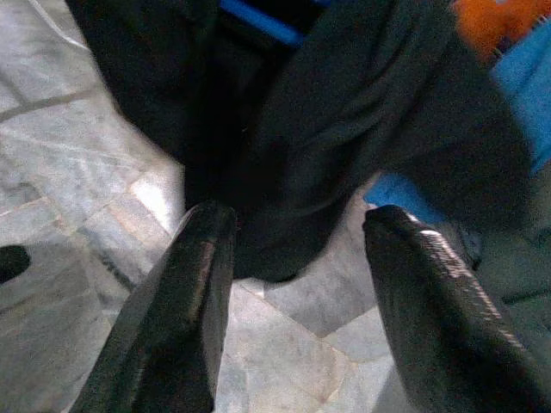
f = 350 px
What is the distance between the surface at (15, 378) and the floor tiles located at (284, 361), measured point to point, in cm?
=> It's about 51.6 centimetres.
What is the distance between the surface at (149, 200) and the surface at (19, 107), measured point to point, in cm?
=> It's about 36.7 centimetres.
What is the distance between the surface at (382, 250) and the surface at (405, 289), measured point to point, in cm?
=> It's about 1.3 centimetres.
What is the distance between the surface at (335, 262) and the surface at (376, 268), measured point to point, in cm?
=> It's about 89.5 centimetres.
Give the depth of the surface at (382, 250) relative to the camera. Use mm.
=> Depth: 87 millimetres.
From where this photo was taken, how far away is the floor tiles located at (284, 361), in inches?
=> I'd say 31.3 inches.
